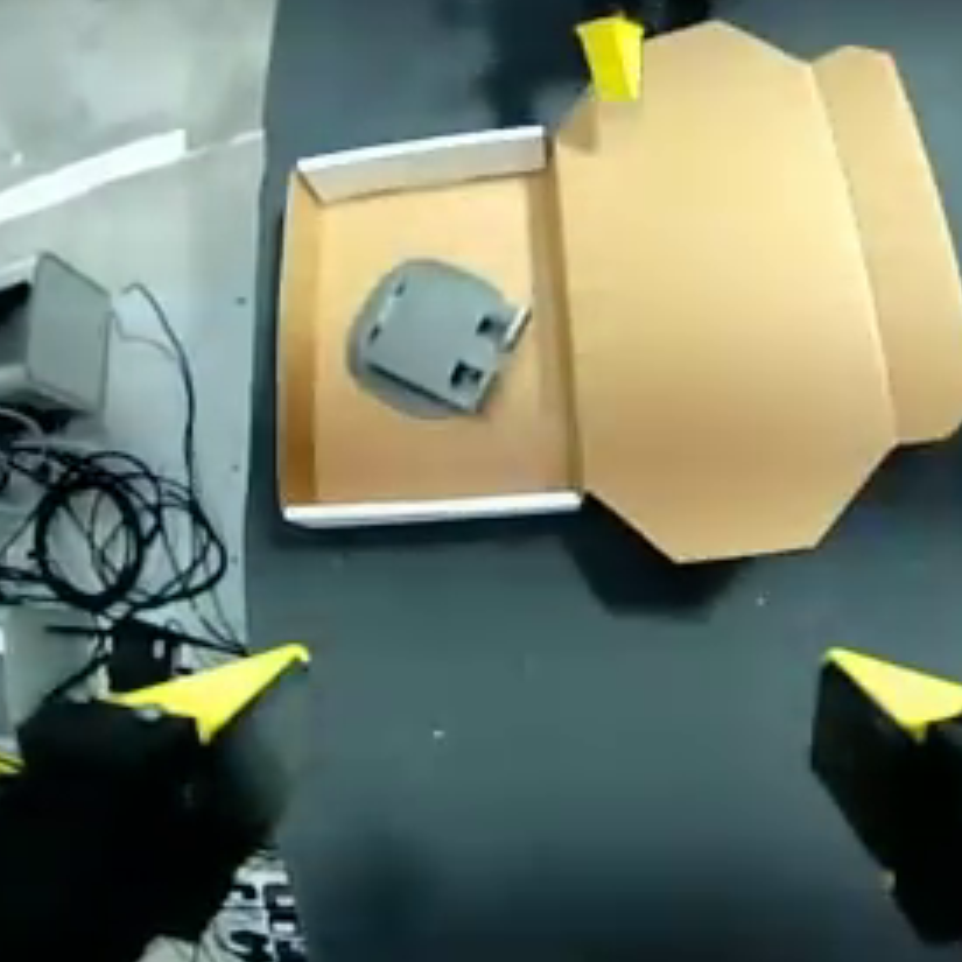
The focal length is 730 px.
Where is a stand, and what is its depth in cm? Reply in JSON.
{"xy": [439, 337], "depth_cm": 37.3}
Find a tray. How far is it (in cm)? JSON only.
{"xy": [313, 365], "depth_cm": 38.8}
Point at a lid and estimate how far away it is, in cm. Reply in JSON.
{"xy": [767, 292], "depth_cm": 33.5}
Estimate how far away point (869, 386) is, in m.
0.314
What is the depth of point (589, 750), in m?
0.334
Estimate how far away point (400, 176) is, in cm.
40.2
